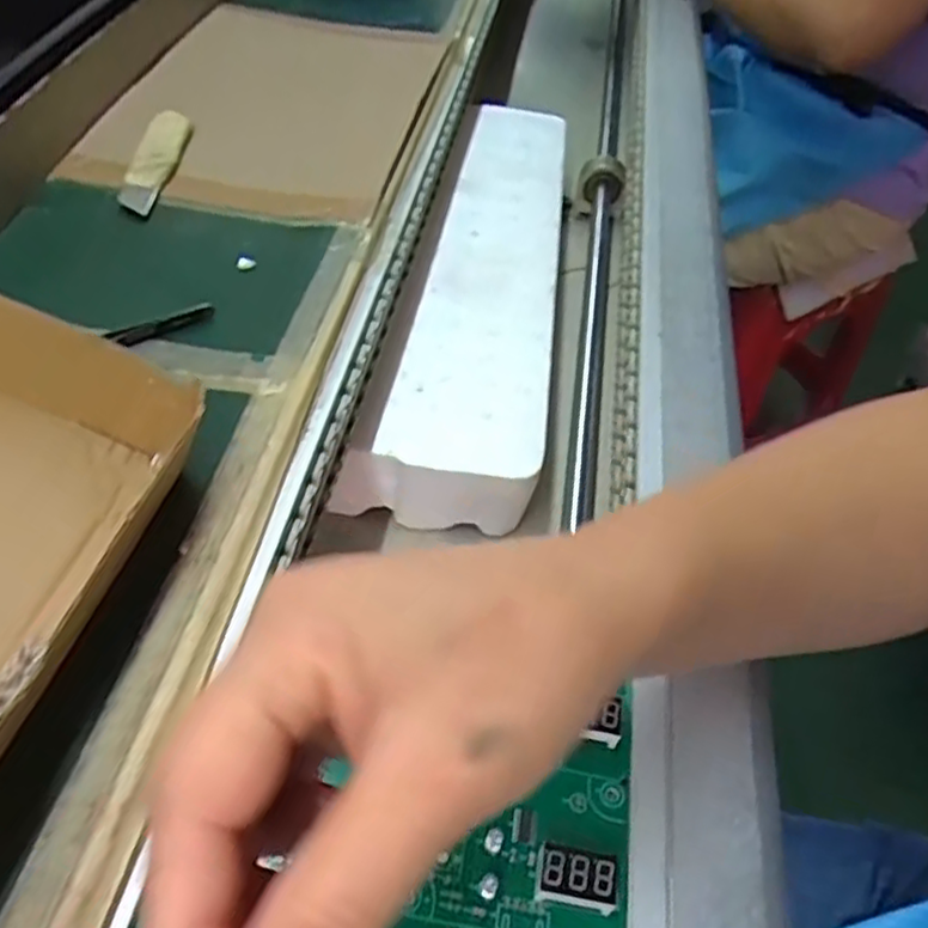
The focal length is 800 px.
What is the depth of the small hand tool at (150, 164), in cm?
47.3
